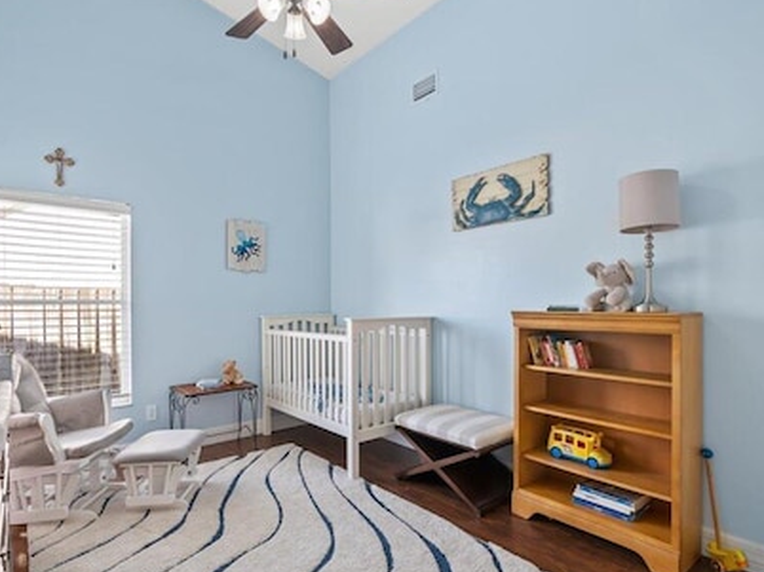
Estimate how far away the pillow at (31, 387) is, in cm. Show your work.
Endpoints: (21, 355), (24, 412)
Physical size ≈ 32.1 cm
Size in the image = √((24 - 21)² + (412 - 355)²) = 57 px
Focal length ≈ 460 px
Distance from the camera = focal length × physical size / size in the image = 460 × 32.1 / 57 = 259.1 cm
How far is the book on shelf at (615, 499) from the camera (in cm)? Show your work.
Endpoints: (572, 489), (645, 508)
Physical size ≈ 36.3 cm
Size in the image = √((645 - 572)² + (508 - 489)²) = 75 px
Distance from the camera = focal length × physical size / size in the image = 460 × 36.3 / 75 = 222.6 cm
